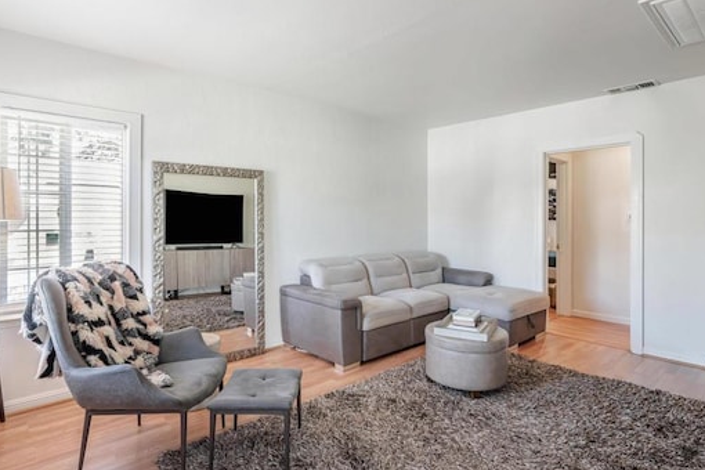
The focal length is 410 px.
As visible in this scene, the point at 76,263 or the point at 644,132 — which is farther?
the point at 644,132

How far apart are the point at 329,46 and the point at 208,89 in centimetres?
126

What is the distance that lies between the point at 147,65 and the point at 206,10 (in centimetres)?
111

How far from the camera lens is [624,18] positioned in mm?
2395

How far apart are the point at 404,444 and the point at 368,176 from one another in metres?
3.11

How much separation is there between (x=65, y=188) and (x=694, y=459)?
4.13m

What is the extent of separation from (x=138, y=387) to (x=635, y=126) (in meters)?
4.43

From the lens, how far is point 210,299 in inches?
138

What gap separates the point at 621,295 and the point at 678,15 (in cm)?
368

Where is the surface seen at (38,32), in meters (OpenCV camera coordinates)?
(-2.06, -1.32, 2.56)

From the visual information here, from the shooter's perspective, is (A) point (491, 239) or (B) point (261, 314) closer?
(B) point (261, 314)

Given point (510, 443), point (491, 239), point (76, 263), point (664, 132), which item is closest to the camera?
point (510, 443)

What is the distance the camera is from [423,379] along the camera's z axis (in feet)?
10.5

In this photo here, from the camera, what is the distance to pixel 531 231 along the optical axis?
4556 millimetres

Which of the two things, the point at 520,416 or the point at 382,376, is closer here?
the point at 520,416

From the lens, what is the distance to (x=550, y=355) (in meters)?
3.80

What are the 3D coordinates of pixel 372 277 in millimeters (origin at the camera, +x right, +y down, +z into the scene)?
(208, 440, 4348)

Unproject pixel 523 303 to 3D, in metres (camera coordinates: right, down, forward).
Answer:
(1.63, 0.65, 3.95)

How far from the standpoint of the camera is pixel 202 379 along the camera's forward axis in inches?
85.8

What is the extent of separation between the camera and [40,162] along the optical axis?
274 cm

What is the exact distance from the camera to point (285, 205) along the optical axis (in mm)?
4020

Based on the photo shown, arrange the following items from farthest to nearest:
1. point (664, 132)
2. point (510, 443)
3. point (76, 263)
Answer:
point (664, 132) → point (76, 263) → point (510, 443)

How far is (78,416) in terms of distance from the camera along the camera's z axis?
266 centimetres
